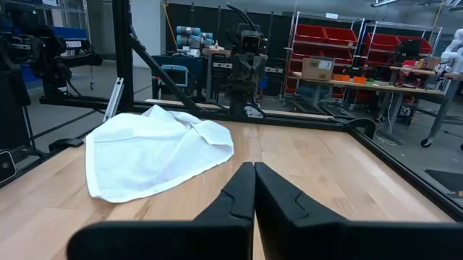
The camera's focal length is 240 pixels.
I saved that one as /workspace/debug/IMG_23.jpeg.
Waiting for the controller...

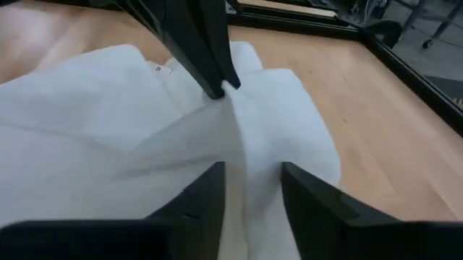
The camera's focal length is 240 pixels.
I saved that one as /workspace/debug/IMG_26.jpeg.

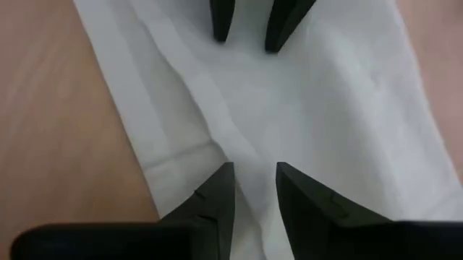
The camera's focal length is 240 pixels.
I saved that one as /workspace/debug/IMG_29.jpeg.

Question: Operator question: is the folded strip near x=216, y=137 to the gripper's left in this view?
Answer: yep

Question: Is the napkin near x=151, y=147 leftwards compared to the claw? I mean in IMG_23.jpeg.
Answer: yep

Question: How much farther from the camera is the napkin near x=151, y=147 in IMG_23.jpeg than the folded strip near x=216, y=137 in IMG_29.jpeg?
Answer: 35.2 cm

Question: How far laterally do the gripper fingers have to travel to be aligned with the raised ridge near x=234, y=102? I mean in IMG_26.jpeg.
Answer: left: 0.9 cm

